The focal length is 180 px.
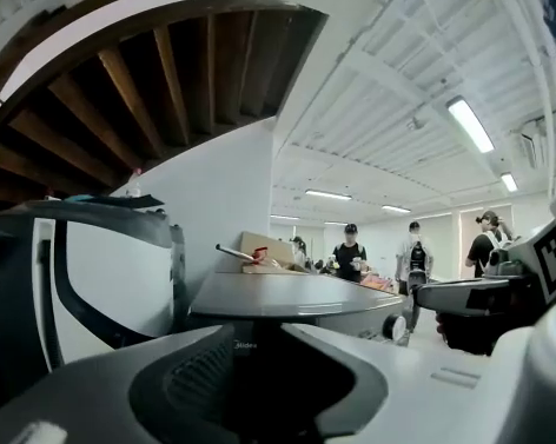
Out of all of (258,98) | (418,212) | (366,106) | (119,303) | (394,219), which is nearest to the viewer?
(119,303)

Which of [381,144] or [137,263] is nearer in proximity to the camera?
[137,263]

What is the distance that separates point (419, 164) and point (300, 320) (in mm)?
4139

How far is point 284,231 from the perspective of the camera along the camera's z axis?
5.963 meters

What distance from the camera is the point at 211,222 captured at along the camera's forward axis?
166.6cm

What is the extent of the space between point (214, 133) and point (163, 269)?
163.7 centimetres

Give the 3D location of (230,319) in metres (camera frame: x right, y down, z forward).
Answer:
(-0.082, 0.171, 0.275)

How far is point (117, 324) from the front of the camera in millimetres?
303

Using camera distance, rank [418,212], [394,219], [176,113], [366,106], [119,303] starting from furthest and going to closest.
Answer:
[394,219], [418,212], [366,106], [176,113], [119,303]

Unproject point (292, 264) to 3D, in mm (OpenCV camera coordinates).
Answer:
(148, 415, 1711)

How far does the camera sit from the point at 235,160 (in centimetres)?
181.9

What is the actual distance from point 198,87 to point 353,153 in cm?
273.6

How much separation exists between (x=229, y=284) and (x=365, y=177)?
4.093m

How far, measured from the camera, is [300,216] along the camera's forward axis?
590.6cm

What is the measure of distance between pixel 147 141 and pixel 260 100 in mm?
1134

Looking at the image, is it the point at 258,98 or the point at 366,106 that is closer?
the point at 258,98

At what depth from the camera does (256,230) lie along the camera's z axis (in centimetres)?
186.0

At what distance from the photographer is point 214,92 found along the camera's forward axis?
130.6 centimetres

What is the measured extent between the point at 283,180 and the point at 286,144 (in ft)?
5.898

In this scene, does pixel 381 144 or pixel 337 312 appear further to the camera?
pixel 381 144

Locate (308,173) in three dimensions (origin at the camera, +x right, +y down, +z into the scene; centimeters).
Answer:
(65.3, -104.9, 382.0)

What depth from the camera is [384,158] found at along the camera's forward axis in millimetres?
3074

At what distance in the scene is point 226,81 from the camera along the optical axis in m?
1.219
